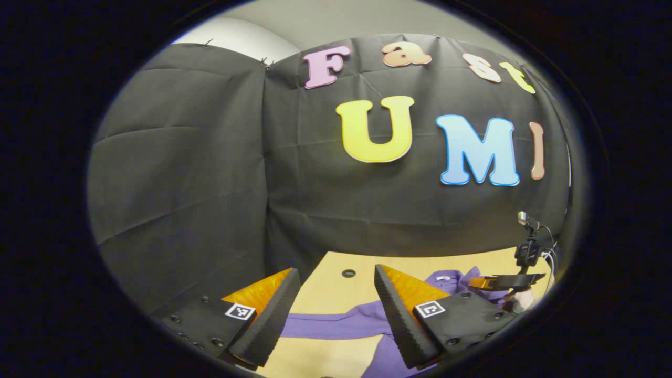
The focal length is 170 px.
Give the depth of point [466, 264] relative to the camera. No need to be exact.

54 centimeters

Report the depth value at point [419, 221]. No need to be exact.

68 centimeters

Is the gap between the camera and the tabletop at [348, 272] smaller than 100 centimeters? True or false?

true

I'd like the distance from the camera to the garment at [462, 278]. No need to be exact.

44 centimeters

